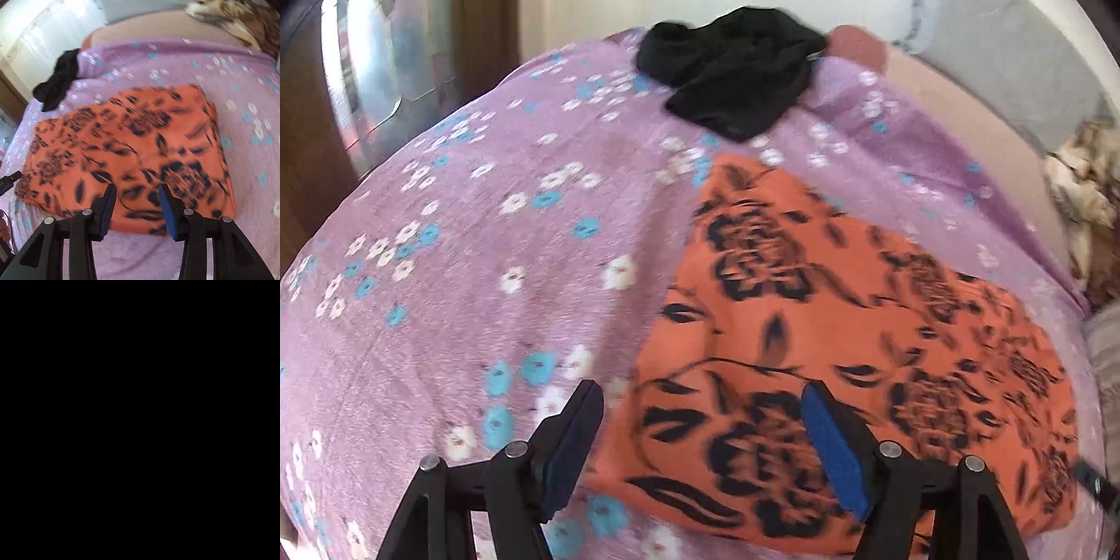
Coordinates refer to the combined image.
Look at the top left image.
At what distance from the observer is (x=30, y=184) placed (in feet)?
0.715

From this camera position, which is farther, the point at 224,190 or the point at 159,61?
the point at 159,61

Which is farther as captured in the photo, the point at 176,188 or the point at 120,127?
the point at 120,127

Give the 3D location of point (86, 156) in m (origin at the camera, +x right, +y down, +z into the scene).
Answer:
(-0.085, 0.026, 0.200)

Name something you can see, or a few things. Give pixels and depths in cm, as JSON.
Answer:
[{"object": "lilac flowered bedsheet", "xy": [241, 90], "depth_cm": 23.6}, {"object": "crumpled black garment", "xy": [58, 79], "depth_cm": 47.8}]

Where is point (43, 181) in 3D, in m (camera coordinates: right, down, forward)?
(-0.194, 0.079, 0.204)

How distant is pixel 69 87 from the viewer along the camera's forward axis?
0.490 metres

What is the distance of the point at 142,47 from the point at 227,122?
0.379 m

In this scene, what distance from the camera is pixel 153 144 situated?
18.7 cm

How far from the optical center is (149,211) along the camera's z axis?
0.130 m

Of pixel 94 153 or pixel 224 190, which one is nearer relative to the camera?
pixel 224 190

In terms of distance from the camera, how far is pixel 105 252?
13.0cm

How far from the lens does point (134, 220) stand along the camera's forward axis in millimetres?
126

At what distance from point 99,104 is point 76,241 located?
30.3 centimetres

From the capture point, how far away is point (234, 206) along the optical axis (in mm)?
99

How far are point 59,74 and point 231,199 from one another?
2.565 ft

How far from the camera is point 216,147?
0.140m

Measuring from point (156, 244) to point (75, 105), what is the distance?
434 mm
